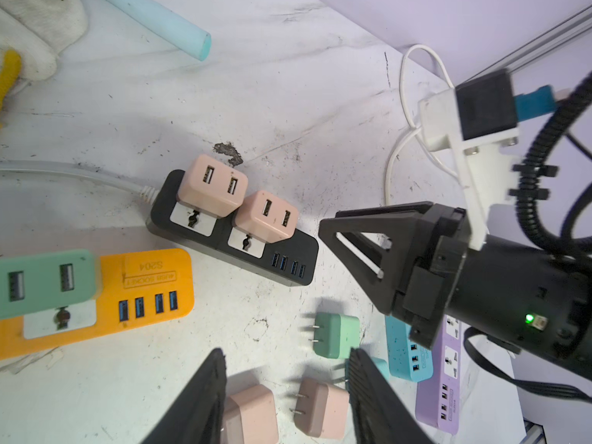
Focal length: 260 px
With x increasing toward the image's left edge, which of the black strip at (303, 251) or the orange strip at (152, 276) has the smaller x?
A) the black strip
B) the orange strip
A) the black strip
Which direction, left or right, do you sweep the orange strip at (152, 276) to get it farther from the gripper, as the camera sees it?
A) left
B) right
A) left
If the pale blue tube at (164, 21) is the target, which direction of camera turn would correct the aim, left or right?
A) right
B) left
B) left
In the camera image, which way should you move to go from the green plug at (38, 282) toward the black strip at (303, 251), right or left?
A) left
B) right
B) right
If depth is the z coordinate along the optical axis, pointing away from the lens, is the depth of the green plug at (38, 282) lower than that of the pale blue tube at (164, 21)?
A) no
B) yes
B) yes
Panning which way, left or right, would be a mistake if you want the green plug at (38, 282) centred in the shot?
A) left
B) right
B) right
